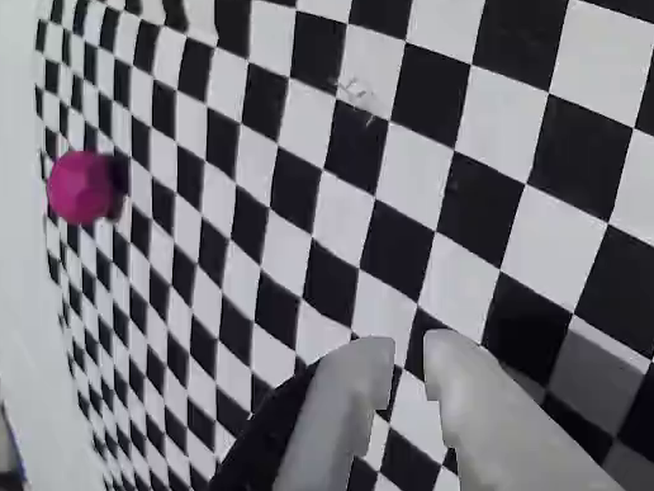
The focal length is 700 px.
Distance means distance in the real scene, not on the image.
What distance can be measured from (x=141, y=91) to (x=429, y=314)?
0.155m

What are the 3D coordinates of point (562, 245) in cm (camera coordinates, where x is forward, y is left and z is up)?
(13.6, -4.8, 0.0)

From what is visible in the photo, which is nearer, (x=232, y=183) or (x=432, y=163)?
(x=432, y=163)

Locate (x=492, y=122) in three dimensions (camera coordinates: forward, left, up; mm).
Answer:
(143, -35, 26)

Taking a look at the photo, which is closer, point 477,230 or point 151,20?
point 477,230

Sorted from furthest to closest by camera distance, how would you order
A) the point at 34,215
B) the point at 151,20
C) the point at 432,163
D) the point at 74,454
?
the point at 74,454, the point at 34,215, the point at 151,20, the point at 432,163

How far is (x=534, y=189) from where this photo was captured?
138 millimetres

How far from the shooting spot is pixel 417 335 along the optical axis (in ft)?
0.567

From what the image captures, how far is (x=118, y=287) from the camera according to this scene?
0.320 m

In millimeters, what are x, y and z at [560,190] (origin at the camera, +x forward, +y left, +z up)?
(133, -47, 11)

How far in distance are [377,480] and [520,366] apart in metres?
0.073

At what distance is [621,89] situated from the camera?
11.8 centimetres

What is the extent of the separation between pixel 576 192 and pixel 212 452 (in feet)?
0.656

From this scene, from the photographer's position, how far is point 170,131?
0.248 metres

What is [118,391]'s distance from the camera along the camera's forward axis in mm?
351

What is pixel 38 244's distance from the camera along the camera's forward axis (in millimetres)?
420

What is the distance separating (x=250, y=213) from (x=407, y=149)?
71 millimetres

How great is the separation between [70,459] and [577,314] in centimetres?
46.4

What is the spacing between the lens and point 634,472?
0.129 m

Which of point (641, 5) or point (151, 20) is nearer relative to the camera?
point (641, 5)

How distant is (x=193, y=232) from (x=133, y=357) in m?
0.103

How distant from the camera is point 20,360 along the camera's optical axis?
541mm

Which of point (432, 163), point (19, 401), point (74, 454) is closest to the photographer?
point (432, 163)
